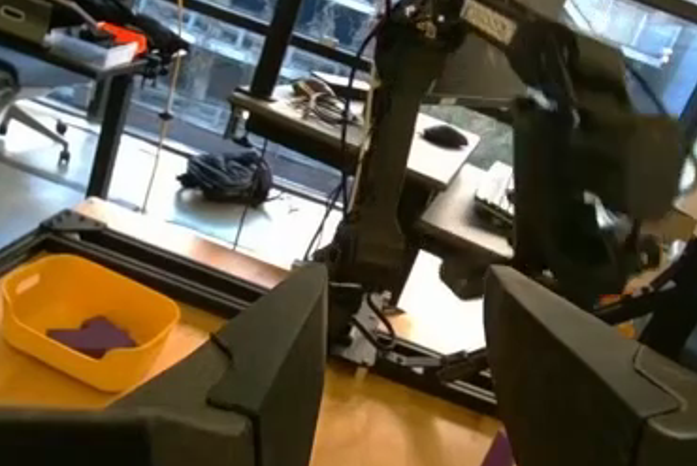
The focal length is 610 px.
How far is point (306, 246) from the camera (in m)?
3.127
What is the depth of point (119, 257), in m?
0.771
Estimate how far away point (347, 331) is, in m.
0.740
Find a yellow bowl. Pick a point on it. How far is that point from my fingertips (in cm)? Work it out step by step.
Where the fingertips would meet: at (408, 293), depth: about 11.0 cm
Yellow bowl: at (64, 291), depth: about 63.8 cm
Ahead = object depth - fingertip depth = 63.8 - 11.0 = 52.8 cm
Right of the fingertips: about -31.3 cm
Down from the fingertips: about 9.1 cm
Total distance = sqrt(ahead^2 + right^2 + down^2) = sqrt(52.8^2 + (-31.3)^2 + 9.1^2) = 62.1 cm
